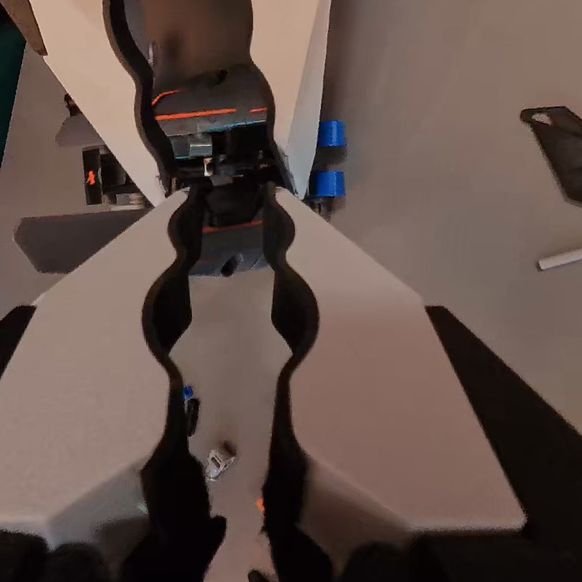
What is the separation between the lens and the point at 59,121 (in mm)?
280

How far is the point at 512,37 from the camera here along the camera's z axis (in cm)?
16.9

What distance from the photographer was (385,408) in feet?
0.26

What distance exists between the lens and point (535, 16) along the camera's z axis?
0.17 metres
